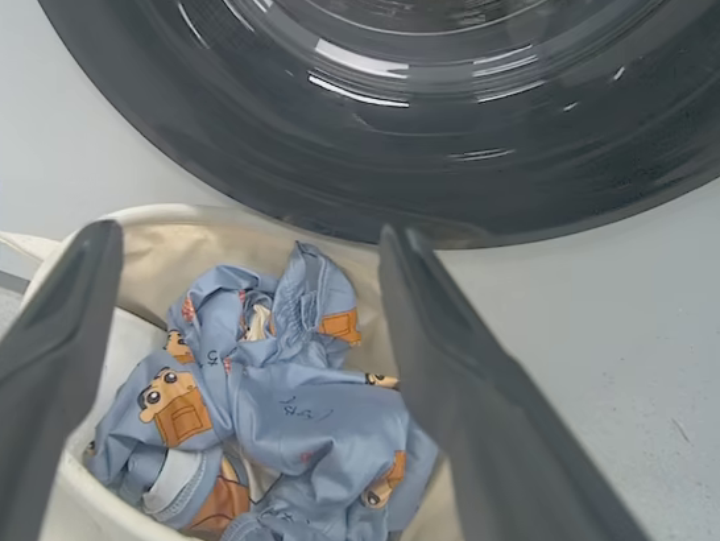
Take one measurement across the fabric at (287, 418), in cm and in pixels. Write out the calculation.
Actual size ≈ 18.9 cm
Endpoints: (167, 340), (419, 503)
Size in pixels = √((419 − 167)² + (503 − 340)²) = 300 px
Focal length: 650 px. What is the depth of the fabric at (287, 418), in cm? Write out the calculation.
Depth = focal length × actual size / size in pixels = 650 × 18.9 / 300 = 40.9 cm
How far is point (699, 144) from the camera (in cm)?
36.1
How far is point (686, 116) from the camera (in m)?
0.358
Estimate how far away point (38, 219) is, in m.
0.547
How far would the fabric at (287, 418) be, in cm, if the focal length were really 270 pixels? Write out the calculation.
Depth = focal length × actual size / size in pixels = 270 × 18.9 / 300 = 17.0 cm
